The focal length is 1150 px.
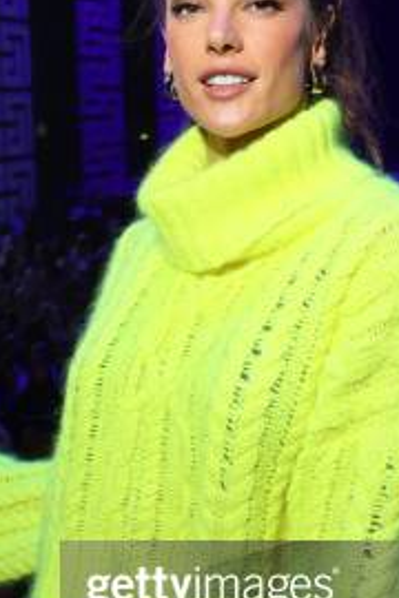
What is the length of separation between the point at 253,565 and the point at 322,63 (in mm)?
546

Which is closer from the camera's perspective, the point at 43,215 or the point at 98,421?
the point at 98,421

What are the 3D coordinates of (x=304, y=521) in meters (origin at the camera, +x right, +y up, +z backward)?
(0.10, -0.21, -1.06)

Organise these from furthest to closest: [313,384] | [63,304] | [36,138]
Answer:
1. [36,138]
2. [63,304]
3. [313,384]

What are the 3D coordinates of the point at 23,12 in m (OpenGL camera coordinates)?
(-1.95, 3.15, -12.93)

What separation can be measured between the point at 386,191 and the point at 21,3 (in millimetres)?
12317

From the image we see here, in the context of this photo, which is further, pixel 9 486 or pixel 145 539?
pixel 9 486

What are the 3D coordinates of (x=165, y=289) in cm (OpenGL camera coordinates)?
(-4, 1, -127)

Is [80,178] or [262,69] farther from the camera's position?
[80,178]

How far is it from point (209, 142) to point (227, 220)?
0.16 metres

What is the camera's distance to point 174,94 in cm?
132

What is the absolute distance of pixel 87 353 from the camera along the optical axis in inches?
50.6

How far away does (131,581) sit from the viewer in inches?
47.9

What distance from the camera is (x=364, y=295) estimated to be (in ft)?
3.50

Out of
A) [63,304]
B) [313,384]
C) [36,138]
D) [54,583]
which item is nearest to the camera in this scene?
[313,384]

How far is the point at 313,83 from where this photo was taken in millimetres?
1270

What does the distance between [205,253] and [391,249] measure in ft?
0.69

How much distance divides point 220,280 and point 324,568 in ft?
1.08

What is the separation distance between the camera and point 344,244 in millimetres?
1099

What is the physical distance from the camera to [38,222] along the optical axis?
1231 cm

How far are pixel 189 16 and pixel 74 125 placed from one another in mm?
13130

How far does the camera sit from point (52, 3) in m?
13.5

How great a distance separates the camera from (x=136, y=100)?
16.9 meters
